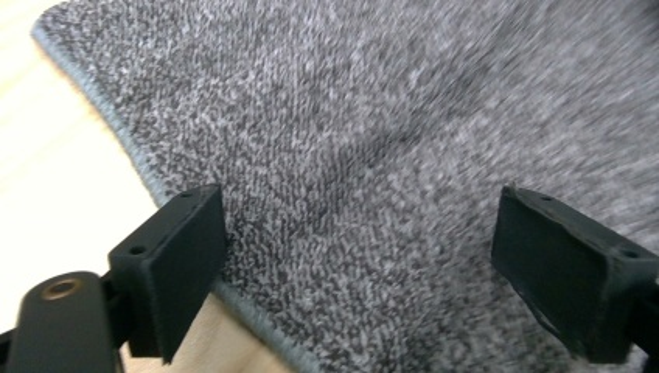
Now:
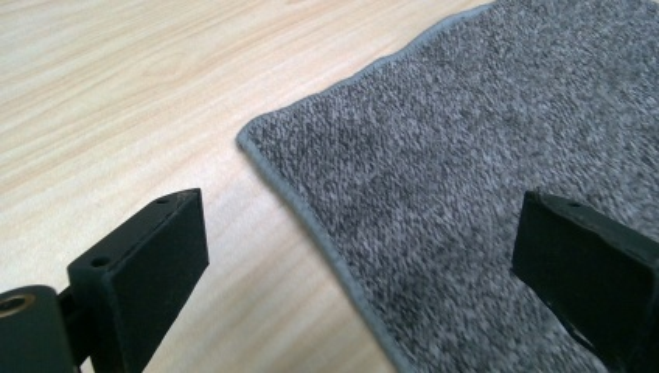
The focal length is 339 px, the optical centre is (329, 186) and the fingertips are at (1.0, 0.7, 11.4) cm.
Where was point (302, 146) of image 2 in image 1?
[97, 28]
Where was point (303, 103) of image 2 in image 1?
out of view
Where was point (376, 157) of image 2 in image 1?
[181, 32]
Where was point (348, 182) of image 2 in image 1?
[146, 58]
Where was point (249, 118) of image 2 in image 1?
[41, 11]
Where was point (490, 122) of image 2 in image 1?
out of view
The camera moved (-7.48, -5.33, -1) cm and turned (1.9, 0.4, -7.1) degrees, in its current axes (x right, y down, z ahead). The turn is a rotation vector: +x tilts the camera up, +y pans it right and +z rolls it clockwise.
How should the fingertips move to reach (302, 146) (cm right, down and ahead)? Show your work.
Match in image 1: (97, 28)
Lens distortion: small
Without the rotation = (97, 28) rotated by (-1.9, -0.4, 7.1) degrees = (118, 14)
Disparity in x = 118 - 302 = -184 px
Pixels from centre = 118 - 329 = -211 px
Depth = (focal length · move right - pixels from centre · move ahead) / disparity = (339 · (-7.48) - (-211) · (-1)) / (-184) = (-2535.72 - 211) / (-184) = -2746.72 / (-184) = 14.9 cm
Right of the camera = (x - centre x) · depth / focal length = (302 - 329) · 14.9 / 339 = -1.2 cm
Down from the camera = (y - centre y) · depth / focal length = (146 - 186) · 14.9 / 339 = -1.8 cm
Offset = (right, down, depth) - fingertips = (-1.2, -1.8, 14.9) - (1.0, 0.7, 11.4) = (-2.2, -2.5, 3.5) cm
Would the fingertips close on that exact spot? no
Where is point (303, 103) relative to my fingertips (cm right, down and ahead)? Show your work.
Match in image 1: out of view, so can't triangulate
Depth by eye ≈ 15.7 cm
Right of the camera = (x - centre x) · depth / focal length = (303 - 329) · 15.7 / 339 = -1.2 cm
Down from the camera = (y - centre y) · depth / focal length = (103 - 186) · 15.7 / 339 = -3.8 cm
Offset = (right, down, depth) - fingertips = (-1.2, -3.8, 15.7) - (1.0, 0.7, 11.4) = (-2.2, -4.5, 4.3) cm
Would the fingertips close on that exact spot? no
